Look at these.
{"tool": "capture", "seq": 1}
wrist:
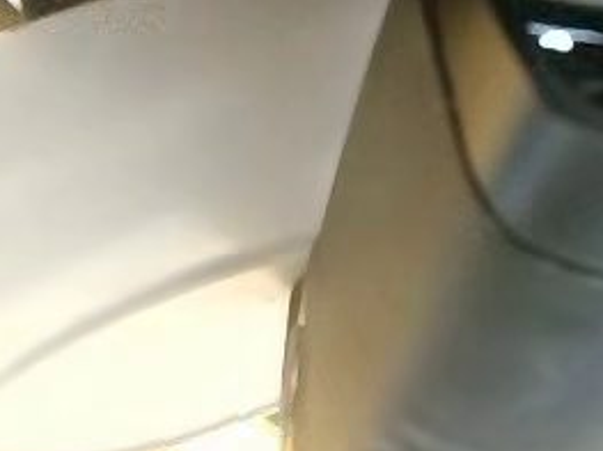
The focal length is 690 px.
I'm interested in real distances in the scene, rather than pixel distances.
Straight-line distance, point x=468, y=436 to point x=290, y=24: 5 cm.
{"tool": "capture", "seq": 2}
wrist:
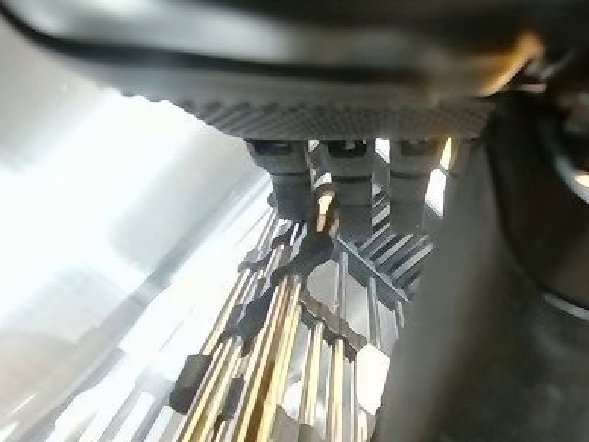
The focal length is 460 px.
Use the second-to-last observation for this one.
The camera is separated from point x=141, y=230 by 8 cm.
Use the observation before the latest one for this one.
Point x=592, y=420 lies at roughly 6 cm from the camera.
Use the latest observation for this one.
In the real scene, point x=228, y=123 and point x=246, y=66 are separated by 2 cm, point to point.
